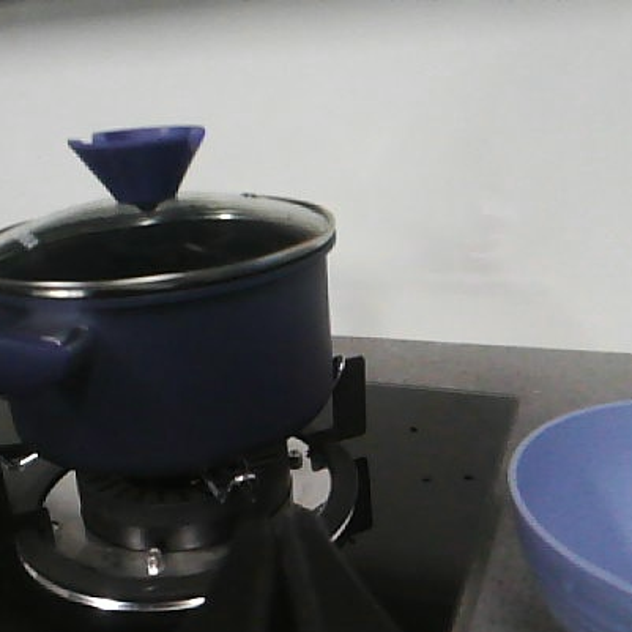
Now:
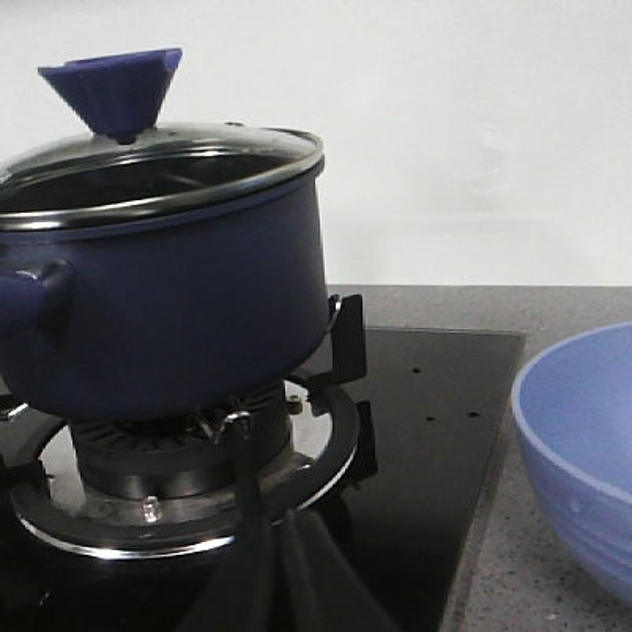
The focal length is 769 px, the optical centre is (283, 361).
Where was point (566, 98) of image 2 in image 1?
[564, 170]
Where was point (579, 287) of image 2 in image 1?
[571, 350]
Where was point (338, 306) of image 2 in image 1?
[341, 367]
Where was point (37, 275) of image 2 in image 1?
[60, 340]
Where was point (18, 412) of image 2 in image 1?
[28, 461]
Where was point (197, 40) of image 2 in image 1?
[211, 97]
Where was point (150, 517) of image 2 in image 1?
[152, 569]
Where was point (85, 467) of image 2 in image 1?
[90, 516]
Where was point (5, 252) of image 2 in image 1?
[30, 315]
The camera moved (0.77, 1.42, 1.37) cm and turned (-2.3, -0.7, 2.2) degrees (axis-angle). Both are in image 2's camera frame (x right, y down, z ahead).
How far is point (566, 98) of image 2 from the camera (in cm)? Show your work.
Match in image 1: (564, 170)
Lens distortion: small
With the camera's turn undone = (564, 170) rotated by (2.3, 0.7, -2.2) degrees = (570, 125)
Parallax in y = 125 - 98 = 27 px
Pixels from centre = 125 - 361 = -236 px
Depth = (focal length * move down - pixels from centre * move ahead) / parallax = (769 * 1.42 - (-236) * 1.37) / 27 = (1091.98 - (-323.32)) / 27 = 1415.3 / 27 = 52.4 cm
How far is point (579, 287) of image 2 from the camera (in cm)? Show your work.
Match in image 1: (571, 350)
Lens distortion: small
With the camera's turn undone = (571, 350) rotated by (2.3, 0.7, -2.2) degrees = (581, 308)
Parallax in y = 308 - 287 = 21 px
Pixels from centre = 308 - 361 = -53 px
Depth = (focal length * move down - pixels from centre * move ahead) / parallax = (769 * 1.42 - (-53) * 1.37) / 21 = (1091.98 - (-72.61)) / 21 = 1164.59 / 21 = 55.5 cm
